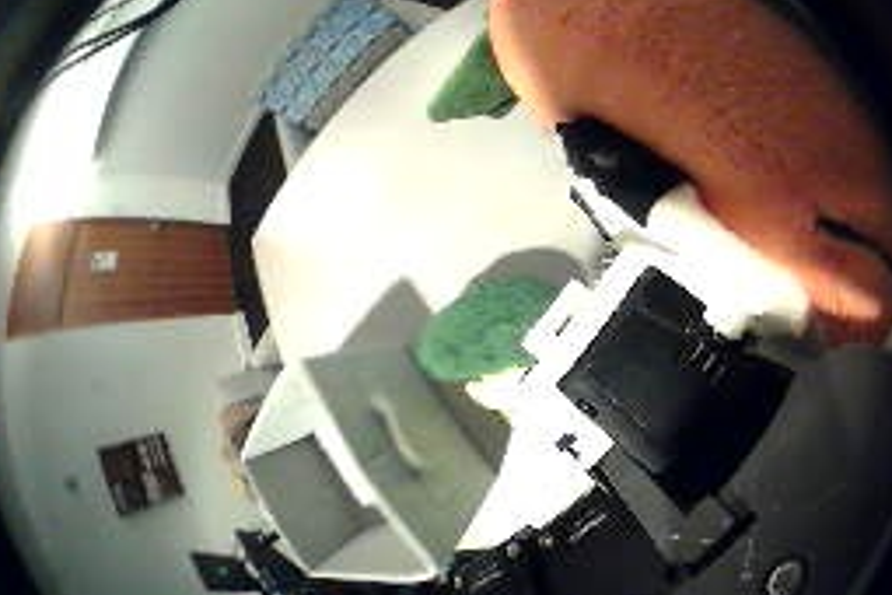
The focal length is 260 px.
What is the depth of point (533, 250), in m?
0.270
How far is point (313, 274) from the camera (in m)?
0.456
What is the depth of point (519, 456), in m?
0.296
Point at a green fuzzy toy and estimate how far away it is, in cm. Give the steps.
Position in the image: (473, 341)
Opposite edges: (483, 281), (493, 372)
Span in pixels = √((493 - 483)² + (372 - 281)²) = 92 px
True span ≈ 7.8 cm
Depth = focal length × true span / span in pixels = 260 × 7.8 / 92 = 22.0 cm
